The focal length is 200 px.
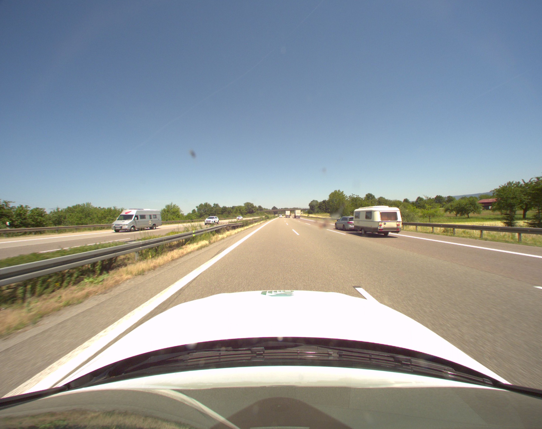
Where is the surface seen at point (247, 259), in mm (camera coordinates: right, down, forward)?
(-969, 1614, 7241)

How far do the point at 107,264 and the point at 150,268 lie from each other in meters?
1.49

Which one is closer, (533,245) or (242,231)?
(533,245)

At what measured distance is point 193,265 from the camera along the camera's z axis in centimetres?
630

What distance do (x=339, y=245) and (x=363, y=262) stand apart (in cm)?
378

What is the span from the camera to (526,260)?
6626 mm

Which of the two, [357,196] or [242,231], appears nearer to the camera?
[242,231]

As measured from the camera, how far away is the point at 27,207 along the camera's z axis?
72.9 feet

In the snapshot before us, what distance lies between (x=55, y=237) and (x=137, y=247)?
1773 cm

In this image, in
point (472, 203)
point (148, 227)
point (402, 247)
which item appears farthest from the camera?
point (472, 203)

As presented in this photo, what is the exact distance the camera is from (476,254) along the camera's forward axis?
773cm

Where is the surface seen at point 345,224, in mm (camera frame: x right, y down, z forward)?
(6831, 1113, 19709)

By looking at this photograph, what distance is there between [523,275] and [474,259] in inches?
71.5

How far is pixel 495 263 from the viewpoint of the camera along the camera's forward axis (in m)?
6.27

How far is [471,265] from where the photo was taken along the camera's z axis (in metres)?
5.95

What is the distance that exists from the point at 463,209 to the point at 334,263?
63.8m

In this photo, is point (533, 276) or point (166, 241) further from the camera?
point (166, 241)

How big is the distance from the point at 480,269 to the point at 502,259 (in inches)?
89.2

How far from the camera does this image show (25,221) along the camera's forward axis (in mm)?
21221

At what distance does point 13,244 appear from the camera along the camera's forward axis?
13.2 m

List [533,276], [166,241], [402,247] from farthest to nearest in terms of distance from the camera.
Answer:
[402,247], [166,241], [533,276]

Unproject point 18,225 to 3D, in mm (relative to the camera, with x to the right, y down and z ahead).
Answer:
(-26304, 1188, 20807)

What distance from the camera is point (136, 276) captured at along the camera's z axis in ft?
17.8
